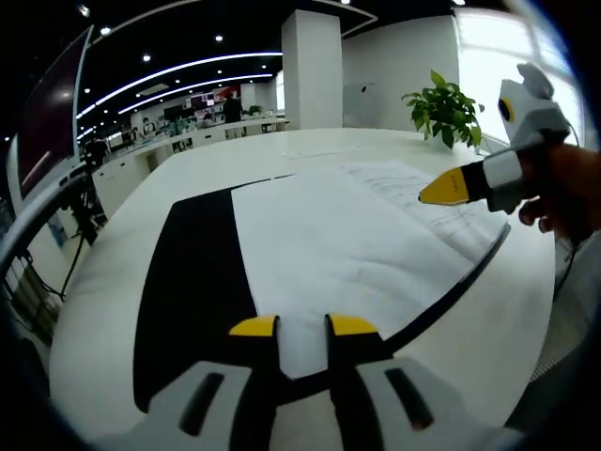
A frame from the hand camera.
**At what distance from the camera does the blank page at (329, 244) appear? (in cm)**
I'd say 18.0 cm.

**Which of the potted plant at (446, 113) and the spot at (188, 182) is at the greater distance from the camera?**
It's the potted plant at (446, 113).

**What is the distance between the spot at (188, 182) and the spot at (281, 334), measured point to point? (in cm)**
The distance is about 39.0 cm.

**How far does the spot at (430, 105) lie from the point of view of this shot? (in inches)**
Somewhere near 23.3 in.

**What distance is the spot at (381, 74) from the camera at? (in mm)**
About 2250 mm from the camera.

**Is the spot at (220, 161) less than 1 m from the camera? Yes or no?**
yes

